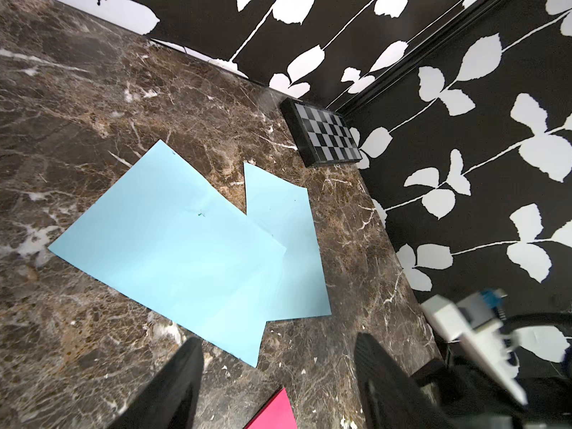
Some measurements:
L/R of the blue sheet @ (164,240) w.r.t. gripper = Left.
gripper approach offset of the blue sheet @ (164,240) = 13.7 centimetres.
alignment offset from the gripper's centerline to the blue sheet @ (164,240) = 11.0 centimetres to the left, 4.6 centimetres down.
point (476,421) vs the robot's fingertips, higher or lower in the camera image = Lower.
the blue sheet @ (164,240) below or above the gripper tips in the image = Above.
